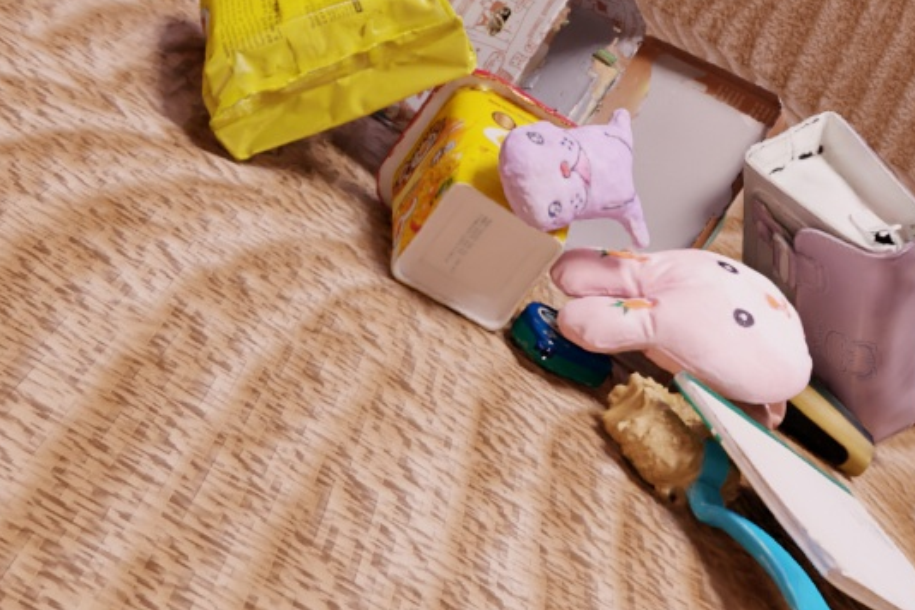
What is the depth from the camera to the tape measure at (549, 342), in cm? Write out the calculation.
Edge pixels: (518, 313), (602, 386)
Actual size parallel to the image plane: about 6.4 cm
Size in pixels = sqrt((602 - 518)^2 + (386 - 313)^2) = 111 px
Focal length: about 1570 px
Distance from the camera = focal length * actual size / size in pixels = 1570 * 6.4 / 111 = 90.5 cm
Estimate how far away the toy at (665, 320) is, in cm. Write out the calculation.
Edge pixels: (552, 266), (811, 358)
Actual size parallel to the image plane: about 16.1 cm
Size in pixels = sqrt((811 - 552)^2 + (358 - 266)^2) = 275 px
Distance from the camera = focal length * actual size / size in pixels = 1570 * 16.1 / 275 = 91.9 cm
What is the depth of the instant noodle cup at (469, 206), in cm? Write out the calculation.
Edge pixels: (482, 74), (482, 327)
Actual size parallel to the image plane: about 15.0 cm
Size in pixels = 327 - 74 = 253 px
Distance from the camera = focal length * actual size / size in pixels = 1570 * 15.0 / 253 = 93.1 cm
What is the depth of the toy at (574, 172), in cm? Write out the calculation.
Edge pixels: (500, 180), (634, 180)
Actual size parallel to the image plane: about 7.5 cm
Size in pixels = 634 - 500 = 134 px
Distance from the camera = focal length * actual size / size in pixels = 1570 * 7.5 / 134 = 87.9 cm
